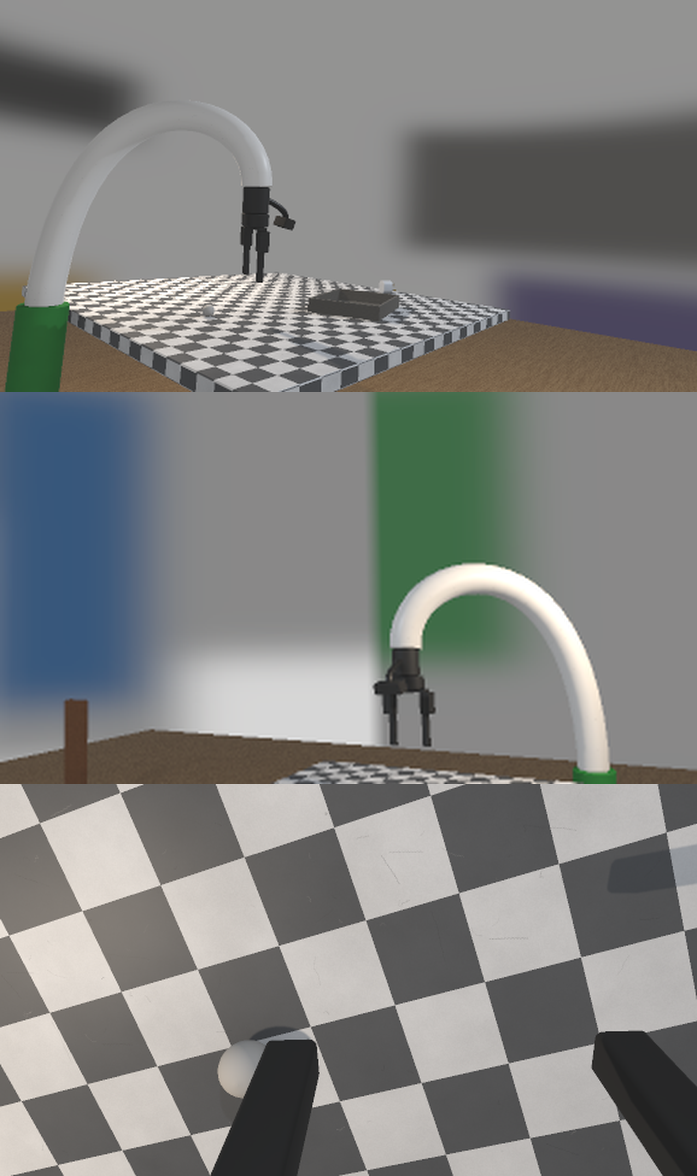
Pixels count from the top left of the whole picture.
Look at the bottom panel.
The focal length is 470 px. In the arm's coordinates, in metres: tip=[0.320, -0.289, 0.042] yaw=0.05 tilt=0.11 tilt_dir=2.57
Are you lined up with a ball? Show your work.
Ball: at (239, 1066)
Where the gripper would land: (445, 940)
Offset right in the picture ≈ -0.092 m
Offset up in the picture ≈ -0.052 m
Picture right, in the arm's axes = (cos(yaw), sin(yaw)) = (cos(0.05), sin(0.05)) = (0.999, 0.050)
Picture up, in the arm's axes = (-sin(yaw), cos(yaw)) = (-0.050, 0.999)
Move = offset right × picture right + offset up × picture up = -0.092 × (0.999, 0.050) + (-0.052) × (-0.050, 0.999) = (-0.089, -0.057) m
Goal = tip + move = (0.320, -0.289) + (-0.089, -0.057) = (0.231, -0.346) m
Distance to move = √((-0.089)² + (-0.057)²) = 0.106 m
Lined up (within 0.02 m)? 0.106 ≥ 0.02, so no
